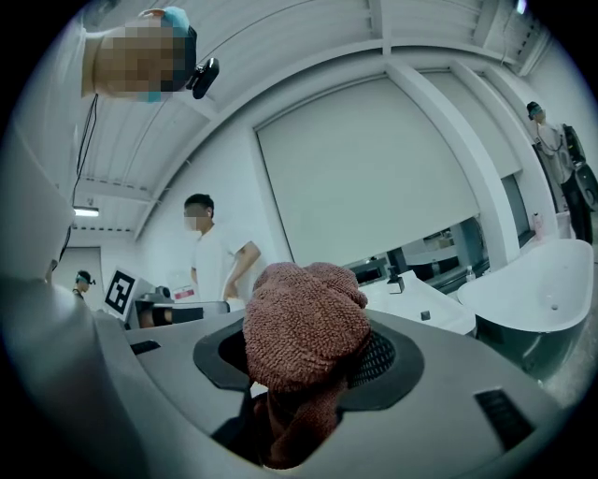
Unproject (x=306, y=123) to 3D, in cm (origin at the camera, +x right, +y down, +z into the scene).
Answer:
(3.5, -108.0, 110.0)

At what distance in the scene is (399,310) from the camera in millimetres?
475

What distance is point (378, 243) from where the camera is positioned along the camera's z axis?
913mm

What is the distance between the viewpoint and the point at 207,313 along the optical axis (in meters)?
0.158

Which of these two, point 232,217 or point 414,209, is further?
point 232,217

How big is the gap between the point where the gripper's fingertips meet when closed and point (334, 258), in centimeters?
94.9

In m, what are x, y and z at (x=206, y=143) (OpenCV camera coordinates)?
(-1.217, -1.197, 1.368)

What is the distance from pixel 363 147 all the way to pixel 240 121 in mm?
1271

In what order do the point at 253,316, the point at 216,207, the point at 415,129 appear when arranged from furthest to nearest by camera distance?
the point at 216,207
the point at 415,129
the point at 253,316

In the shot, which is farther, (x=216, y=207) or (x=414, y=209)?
(x=216, y=207)

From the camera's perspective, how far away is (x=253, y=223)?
104.6 cm

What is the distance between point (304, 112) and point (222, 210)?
1.222 meters

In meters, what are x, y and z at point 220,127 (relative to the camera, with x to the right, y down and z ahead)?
(-0.979, -1.312, 1.268)

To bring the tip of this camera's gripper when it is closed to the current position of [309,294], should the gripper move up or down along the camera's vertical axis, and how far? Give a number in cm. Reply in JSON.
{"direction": "up", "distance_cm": 2.4}

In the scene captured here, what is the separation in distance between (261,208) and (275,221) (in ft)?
0.498

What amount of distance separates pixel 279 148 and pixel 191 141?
111.5 cm

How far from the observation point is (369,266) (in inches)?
56.55

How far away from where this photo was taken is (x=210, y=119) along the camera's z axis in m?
1.056

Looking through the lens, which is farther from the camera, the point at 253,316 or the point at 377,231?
the point at 377,231

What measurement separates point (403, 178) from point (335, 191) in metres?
0.507

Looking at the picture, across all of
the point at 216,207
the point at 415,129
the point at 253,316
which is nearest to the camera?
the point at 253,316

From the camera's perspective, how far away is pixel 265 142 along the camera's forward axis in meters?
1.254

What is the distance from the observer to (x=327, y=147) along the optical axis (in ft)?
3.406

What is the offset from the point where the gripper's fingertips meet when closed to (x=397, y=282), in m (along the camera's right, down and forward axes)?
(0.474, 0.159, 0.503)

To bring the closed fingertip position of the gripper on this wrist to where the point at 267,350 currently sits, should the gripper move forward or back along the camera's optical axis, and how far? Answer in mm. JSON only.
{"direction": "back", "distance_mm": 51}

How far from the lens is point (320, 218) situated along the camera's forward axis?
106.1 centimetres

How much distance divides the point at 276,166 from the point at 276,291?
134.4 cm
